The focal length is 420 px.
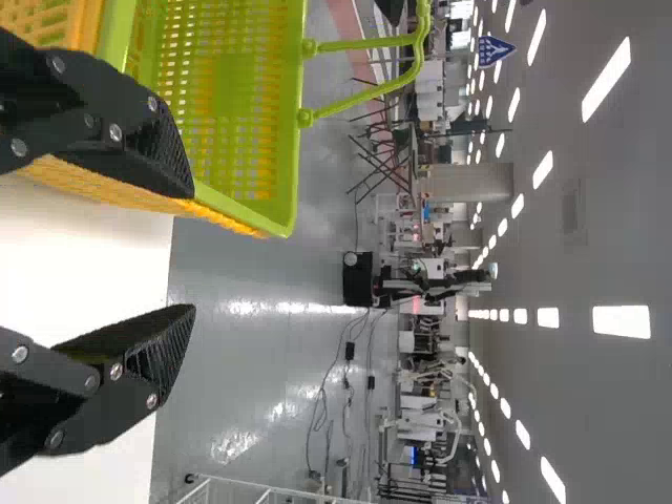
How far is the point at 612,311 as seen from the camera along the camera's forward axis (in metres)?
3.956

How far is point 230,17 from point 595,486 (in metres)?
5.498

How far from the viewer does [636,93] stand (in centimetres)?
356.6

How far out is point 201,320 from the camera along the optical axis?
1.878 metres

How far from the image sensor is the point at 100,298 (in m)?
0.439

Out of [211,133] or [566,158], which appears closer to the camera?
[211,133]

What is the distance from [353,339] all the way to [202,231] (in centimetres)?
337.9

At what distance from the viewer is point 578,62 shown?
4837 millimetres

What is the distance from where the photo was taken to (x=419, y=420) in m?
6.846

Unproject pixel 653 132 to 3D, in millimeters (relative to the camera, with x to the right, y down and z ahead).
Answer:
(2523, -945, 3304)

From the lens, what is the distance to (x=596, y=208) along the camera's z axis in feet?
14.197

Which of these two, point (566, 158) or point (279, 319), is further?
point (566, 158)

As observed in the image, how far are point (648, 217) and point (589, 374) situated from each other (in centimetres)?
197.9

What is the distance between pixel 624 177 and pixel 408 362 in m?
6.526

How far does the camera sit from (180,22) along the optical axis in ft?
1.587

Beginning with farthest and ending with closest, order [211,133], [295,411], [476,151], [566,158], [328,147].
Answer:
1. [476,151]
2. [566,158]
3. [328,147]
4. [295,411]
5. [211,133]

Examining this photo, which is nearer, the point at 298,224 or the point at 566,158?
the point at 298,224

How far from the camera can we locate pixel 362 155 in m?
5.369

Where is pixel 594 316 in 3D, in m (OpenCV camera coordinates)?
(2.706, 0.715, 4.371)

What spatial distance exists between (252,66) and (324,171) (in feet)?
11.255

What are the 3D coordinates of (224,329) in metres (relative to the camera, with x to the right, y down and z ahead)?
(-0.587, 0.402, 2.085)

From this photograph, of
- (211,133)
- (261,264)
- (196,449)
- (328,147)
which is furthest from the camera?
(328,147)

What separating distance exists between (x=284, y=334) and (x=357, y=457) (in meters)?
3.168
